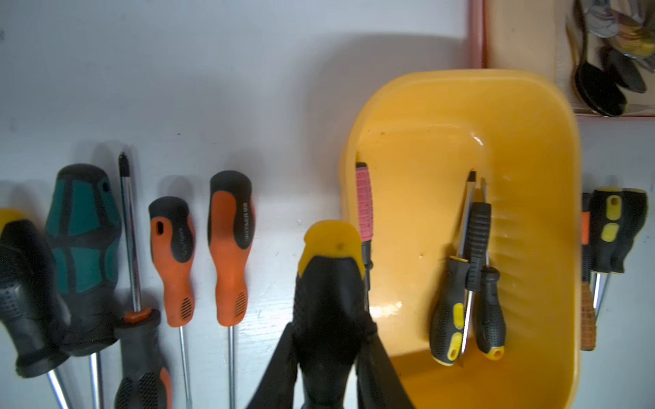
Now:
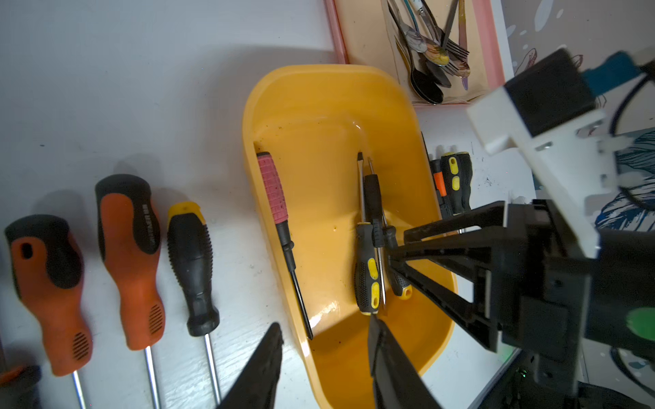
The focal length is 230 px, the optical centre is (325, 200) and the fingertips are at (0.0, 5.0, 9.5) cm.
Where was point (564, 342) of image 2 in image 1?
out of view
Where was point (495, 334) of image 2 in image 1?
out of view
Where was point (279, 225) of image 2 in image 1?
[363, 244]
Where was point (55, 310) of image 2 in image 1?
[173, 277]
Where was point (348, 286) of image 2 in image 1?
[422, 321]
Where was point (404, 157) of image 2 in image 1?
[540, 189]
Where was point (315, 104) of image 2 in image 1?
[430, 111]
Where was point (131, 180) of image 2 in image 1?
[238, 179]
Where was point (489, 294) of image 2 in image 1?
out of view
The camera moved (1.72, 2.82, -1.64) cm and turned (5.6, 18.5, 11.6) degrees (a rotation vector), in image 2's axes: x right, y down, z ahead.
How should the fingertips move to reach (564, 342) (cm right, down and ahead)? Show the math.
In image 1: out of view, so can't triangulate
Depth by eye ~ 9.8 cm
Right of the camera ~ 10.2 cm
Down from the camera ~ 5.7 cm
Offset = (right, down, depth) - fingertips = (10.2, 5.7, 9.8) - (0.0, 5.0, 9.5) = (10.2, 0.7, 0.3) cm
Between the fingers? no
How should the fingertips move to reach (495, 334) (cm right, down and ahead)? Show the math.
In image 1: out of view, so can't triangulate
Depth by eye ~ 11.8 cm
Right of the camera ~ 8.7 cm
Down from the camera ~ 6.5 cm
Offset = (right, down, depth) - fingertips = (8.7, 6.5, 11.8) - (0.0, 5.0, 9.5) = (8.7, 1.5, 2.3) cm
Between the fingers? no
